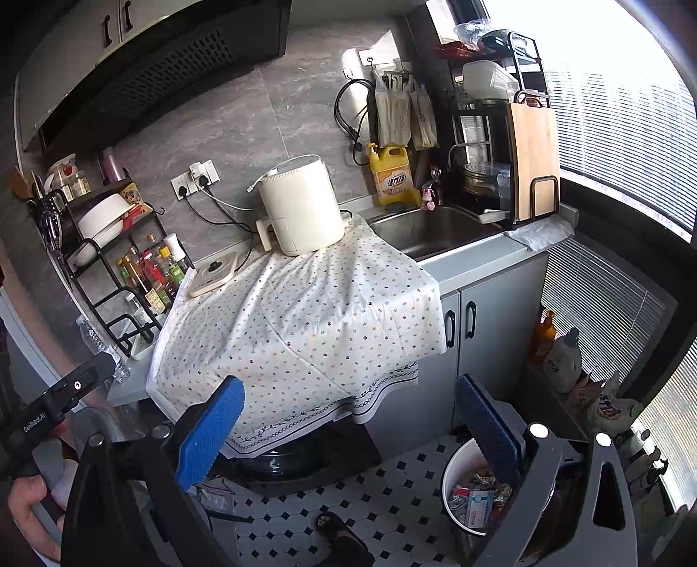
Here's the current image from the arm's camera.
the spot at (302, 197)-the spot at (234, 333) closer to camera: the spot at (234, 333)
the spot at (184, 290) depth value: 81.6 centimeters
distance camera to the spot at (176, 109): 60.6 centimeters
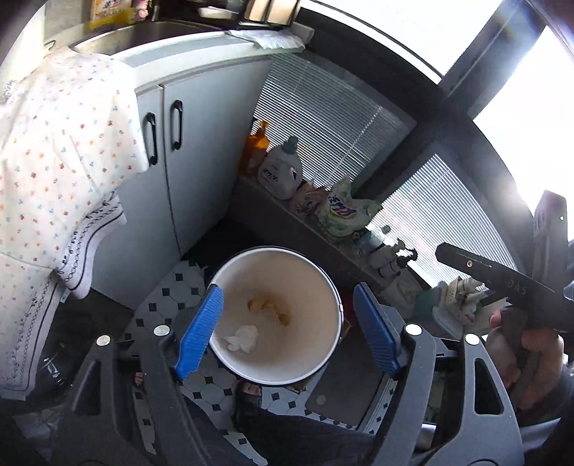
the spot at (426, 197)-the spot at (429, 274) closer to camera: the spot at (426, 197)
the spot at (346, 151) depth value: 70.0 centimeters
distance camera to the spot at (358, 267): 84.8 centimeters
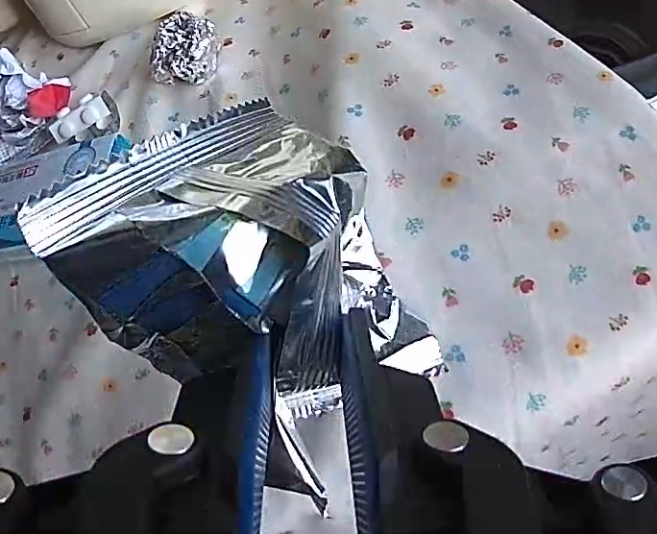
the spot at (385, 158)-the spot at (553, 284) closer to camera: the spot at (553, 284)
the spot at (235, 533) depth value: 6.9 centimeters
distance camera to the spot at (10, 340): 28.5 centimeters
